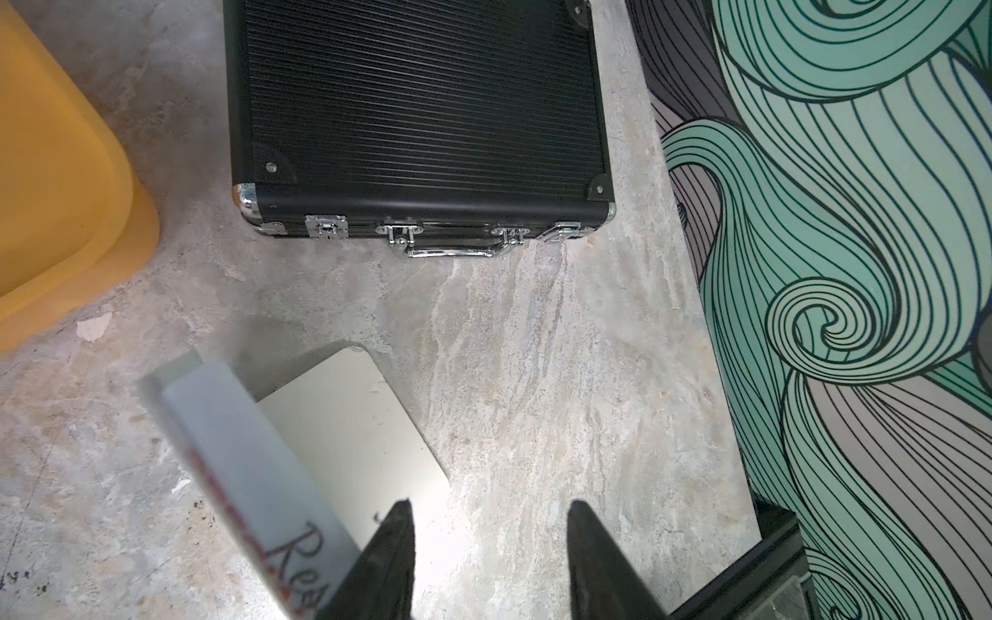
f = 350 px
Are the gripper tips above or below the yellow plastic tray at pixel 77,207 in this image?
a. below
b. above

a

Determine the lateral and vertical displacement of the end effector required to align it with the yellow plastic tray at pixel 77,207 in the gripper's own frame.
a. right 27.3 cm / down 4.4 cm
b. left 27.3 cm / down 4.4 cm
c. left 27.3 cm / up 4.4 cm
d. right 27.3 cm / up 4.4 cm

c

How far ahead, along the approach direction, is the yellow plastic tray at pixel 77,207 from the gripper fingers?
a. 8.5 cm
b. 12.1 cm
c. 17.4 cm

c

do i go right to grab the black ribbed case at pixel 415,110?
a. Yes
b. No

b

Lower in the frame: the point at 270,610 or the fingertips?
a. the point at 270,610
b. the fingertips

a

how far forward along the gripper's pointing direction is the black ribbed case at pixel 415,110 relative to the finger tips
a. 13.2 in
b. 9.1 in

b

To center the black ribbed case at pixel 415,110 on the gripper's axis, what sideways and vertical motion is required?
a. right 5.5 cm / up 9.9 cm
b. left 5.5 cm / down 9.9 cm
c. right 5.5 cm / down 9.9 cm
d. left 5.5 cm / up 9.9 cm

d

